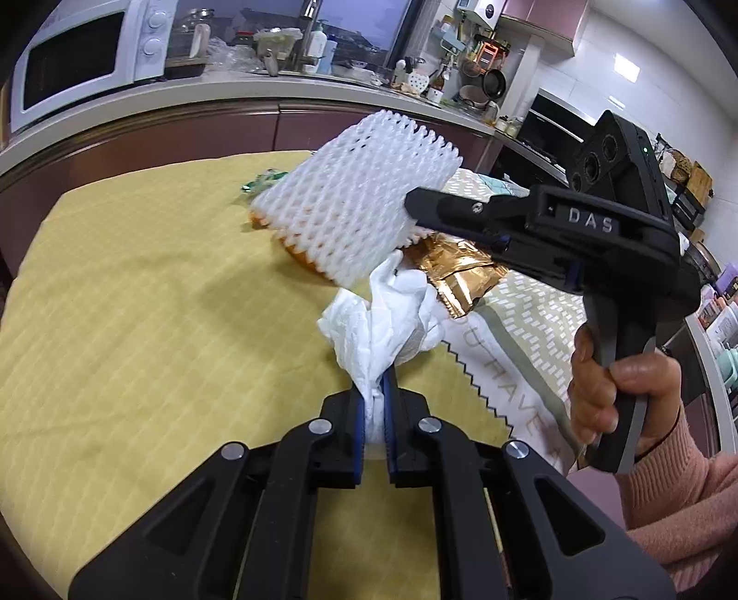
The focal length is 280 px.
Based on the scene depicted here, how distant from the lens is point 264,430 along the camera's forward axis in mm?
121

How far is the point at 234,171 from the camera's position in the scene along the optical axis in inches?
10.91

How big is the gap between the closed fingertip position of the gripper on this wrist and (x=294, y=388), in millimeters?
45

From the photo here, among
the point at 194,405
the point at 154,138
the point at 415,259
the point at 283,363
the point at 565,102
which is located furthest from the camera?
the point at 565,102

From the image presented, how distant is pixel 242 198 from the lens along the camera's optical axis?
0.246 metres

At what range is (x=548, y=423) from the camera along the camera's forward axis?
0.562 feet

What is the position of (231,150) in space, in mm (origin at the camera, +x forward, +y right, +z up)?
(516, -314, 330)

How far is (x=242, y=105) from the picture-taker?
1.497ft

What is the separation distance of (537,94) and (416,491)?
2440 mm

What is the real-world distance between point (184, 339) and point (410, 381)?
0.138 m

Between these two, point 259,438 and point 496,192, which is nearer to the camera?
point 259,438

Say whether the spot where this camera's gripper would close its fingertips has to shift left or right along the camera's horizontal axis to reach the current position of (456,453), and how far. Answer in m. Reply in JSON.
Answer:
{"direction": "right", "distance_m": 0.024}

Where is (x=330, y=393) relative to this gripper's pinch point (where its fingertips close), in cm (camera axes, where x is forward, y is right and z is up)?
(1.7, -2.2, -1.7)

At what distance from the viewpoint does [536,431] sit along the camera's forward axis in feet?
0.539

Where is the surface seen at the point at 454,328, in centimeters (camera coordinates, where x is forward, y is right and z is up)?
(21.3, 6.4, -2.3)

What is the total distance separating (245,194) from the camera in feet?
0.831

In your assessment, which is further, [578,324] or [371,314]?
[578,324]

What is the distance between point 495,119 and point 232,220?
86.30 inches

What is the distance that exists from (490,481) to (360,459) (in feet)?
0.127

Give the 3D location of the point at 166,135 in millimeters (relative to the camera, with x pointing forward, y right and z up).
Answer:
(375, -400, 315)

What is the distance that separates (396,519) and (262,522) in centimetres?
9.5

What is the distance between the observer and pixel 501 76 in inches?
60.10

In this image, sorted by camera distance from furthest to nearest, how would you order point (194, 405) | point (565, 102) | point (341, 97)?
point (565, 102) > point (341, 97) > point (194, 405)

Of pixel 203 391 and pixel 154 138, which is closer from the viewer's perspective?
pixel 203 391

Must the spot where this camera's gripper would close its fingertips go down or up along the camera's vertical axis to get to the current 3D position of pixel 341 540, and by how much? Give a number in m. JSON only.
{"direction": "down", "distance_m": 0.075}

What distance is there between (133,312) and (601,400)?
0.284 m

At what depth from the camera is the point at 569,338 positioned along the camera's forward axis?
0.256 meters
